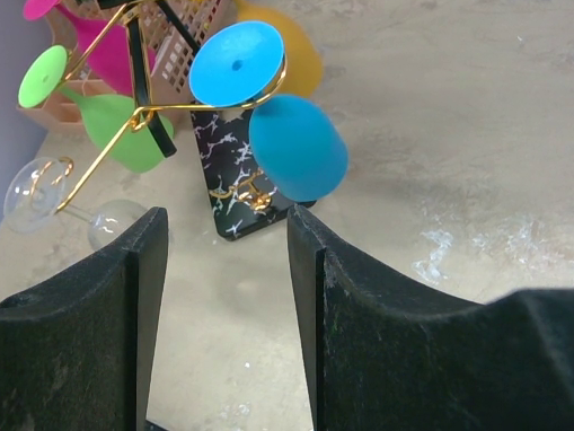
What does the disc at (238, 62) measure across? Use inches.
3.0 in
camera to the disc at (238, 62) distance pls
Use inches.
12.7 in
